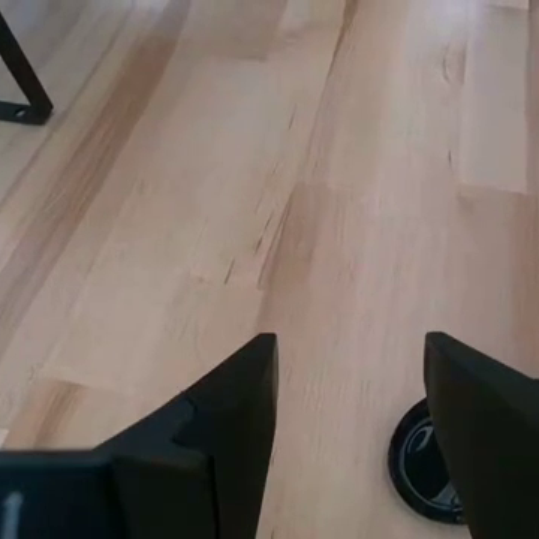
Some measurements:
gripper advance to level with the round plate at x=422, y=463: 6 cm
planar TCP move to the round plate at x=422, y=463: 4 cm right, 9 cm down
